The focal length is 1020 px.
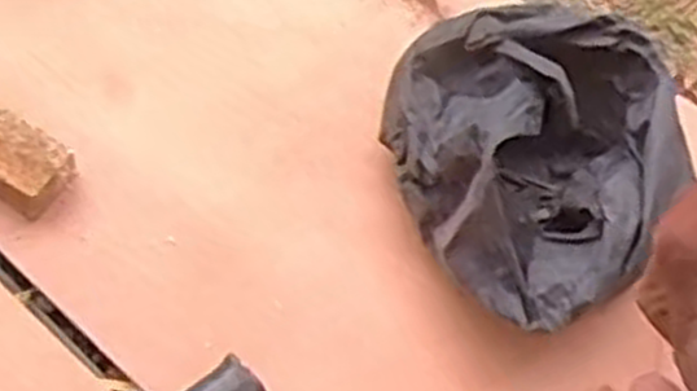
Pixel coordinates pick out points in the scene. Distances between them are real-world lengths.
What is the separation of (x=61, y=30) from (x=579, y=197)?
451 mm

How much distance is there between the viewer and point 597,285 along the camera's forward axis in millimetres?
716

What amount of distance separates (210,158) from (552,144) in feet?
0.893

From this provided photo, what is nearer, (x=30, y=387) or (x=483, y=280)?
(x=30, y=387)

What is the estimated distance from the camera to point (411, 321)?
2.653 ft

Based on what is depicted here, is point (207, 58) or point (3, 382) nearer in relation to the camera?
point (3, 382)

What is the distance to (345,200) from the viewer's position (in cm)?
84.6

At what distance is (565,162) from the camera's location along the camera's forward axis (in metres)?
0.829

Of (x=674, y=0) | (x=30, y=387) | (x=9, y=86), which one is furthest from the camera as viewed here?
(x=674, y=0)

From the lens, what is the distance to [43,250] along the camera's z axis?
2.574 feet

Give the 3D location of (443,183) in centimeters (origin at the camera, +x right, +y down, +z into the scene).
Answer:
(6.7, -1.0, 75.3)

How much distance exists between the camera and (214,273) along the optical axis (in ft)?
2.642

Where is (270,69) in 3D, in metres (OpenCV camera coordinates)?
(-0.068, -0.110, 0.887)

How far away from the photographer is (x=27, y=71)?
837mm

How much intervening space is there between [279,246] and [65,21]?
27.8 centimetres

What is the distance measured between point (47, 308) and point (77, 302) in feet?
0.081

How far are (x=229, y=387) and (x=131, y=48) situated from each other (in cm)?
50.9

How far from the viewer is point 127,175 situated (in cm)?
81.2

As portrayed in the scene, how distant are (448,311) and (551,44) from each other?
0.220 meters

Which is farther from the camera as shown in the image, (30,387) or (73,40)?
(73,40)

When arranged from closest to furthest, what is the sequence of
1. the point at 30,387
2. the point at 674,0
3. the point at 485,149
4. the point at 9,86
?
the point at 30,387 → the point at 485,149 → the point at 9,86 → the point at 674,0

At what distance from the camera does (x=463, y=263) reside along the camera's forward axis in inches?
29.00

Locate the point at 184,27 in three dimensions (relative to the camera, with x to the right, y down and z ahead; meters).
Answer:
(-0.145, -0.149, 0.894)
